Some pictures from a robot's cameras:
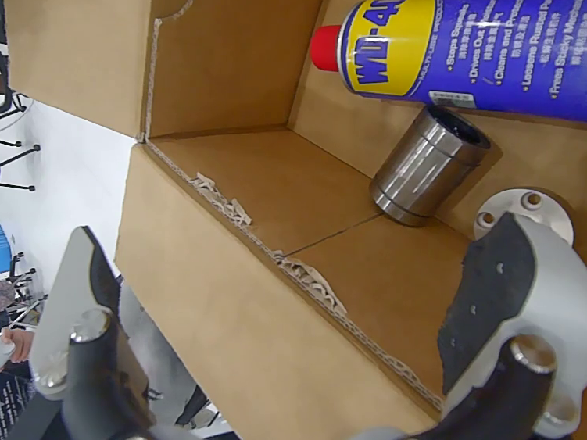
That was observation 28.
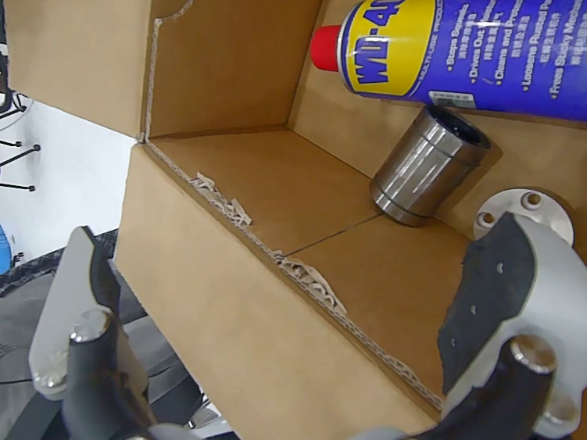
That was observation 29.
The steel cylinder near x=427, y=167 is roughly 48 mm across.
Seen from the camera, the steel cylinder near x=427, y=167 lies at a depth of 242 mm.
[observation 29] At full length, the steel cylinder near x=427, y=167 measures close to 83 mm.
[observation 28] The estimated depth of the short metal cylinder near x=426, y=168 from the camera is 243 mm.
